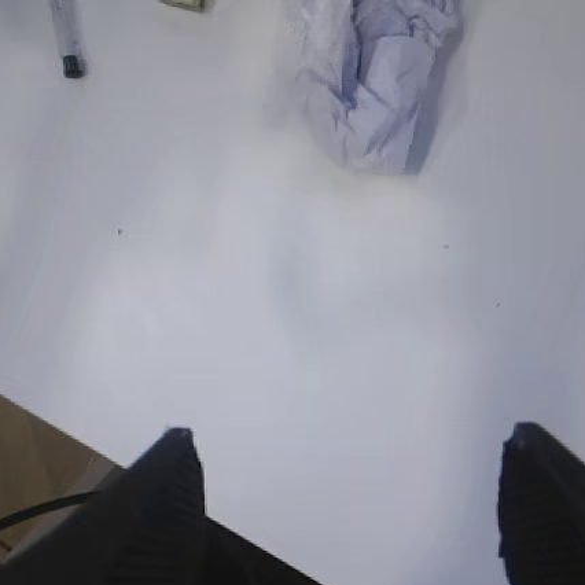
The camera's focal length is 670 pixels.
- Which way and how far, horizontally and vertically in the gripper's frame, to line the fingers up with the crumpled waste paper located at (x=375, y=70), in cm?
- Right by 1.5 centimeters, up by 4.7 centimeters
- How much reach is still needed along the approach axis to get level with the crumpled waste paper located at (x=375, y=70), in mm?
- 174 millimeters
